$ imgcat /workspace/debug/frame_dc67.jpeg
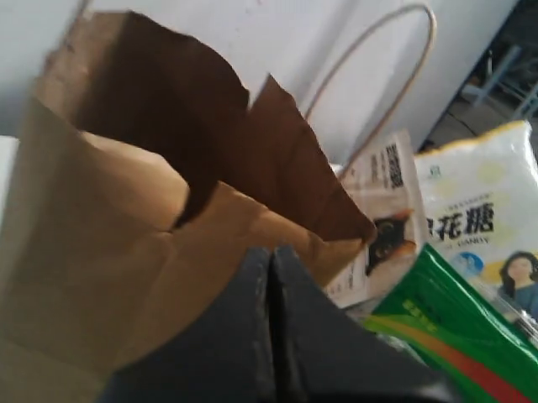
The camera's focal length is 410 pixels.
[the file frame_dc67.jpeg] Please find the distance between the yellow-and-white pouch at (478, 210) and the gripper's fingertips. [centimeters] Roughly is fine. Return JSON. {"result_cm": 34}
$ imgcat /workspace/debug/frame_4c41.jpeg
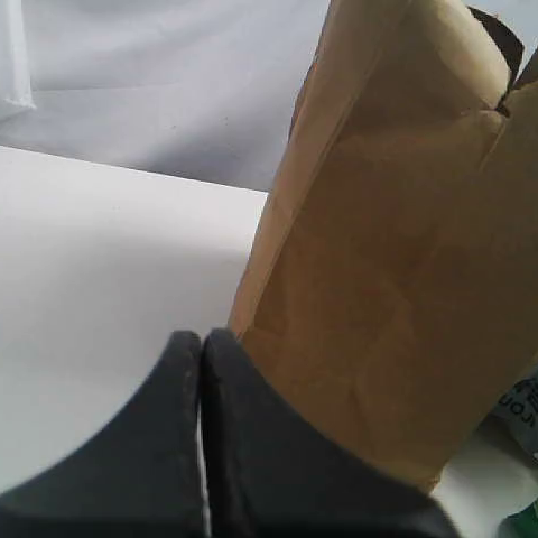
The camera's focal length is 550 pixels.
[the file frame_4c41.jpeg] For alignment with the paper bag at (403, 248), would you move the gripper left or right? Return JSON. {"result": "right"}
